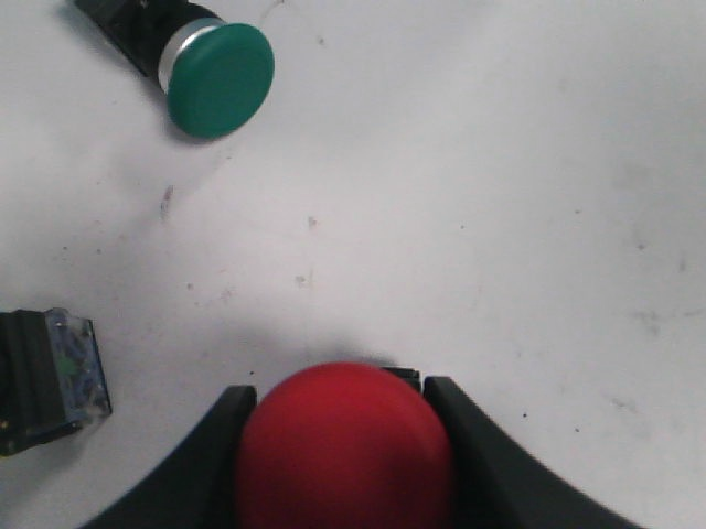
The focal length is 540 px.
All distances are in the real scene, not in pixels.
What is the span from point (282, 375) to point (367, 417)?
0.092 m

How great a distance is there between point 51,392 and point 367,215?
4.00 inches

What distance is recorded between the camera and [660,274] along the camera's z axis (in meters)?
0.162

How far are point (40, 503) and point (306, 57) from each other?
0.547 feet

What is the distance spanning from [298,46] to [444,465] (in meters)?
0.150

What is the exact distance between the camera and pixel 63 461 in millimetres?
170

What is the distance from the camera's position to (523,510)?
0.063 m

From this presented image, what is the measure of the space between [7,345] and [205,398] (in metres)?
0.058

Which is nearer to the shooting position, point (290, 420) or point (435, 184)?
point (290, 420)

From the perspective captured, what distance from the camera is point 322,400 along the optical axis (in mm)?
83

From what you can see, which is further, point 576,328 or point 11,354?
point 576,328

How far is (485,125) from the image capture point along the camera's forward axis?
0.176m

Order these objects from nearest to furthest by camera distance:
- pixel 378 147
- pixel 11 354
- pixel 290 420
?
pixel 290 420 → pixel 11 354 → pixel 378 147

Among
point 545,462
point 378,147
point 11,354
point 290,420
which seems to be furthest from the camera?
point 378,147

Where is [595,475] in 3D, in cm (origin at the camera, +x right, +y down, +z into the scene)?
(6.8, 6.7, 15.5)

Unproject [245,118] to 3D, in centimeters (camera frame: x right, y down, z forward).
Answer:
(-3.6, -4.0, 17.9)

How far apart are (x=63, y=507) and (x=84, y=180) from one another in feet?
0.345

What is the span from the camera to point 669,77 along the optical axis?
172mm

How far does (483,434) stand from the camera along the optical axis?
79 mm

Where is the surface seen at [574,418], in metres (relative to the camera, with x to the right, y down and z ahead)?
(0.064, 0.052, 0.158)

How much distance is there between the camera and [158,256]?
181mm

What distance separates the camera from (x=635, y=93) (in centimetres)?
17.2

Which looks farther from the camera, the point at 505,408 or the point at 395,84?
the point at 395,84
